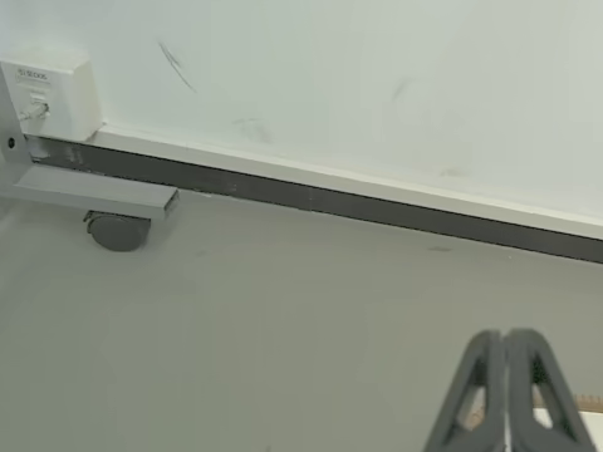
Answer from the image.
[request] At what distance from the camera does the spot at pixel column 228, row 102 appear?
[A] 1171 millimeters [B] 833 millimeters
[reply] B
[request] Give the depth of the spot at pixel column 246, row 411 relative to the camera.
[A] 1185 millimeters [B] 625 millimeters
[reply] B
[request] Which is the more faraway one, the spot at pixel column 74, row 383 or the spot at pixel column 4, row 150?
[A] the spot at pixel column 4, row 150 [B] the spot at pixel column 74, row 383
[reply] A
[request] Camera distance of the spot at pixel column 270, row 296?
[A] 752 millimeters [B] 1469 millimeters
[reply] A
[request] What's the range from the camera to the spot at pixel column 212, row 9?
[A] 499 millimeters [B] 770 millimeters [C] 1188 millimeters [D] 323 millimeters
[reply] B
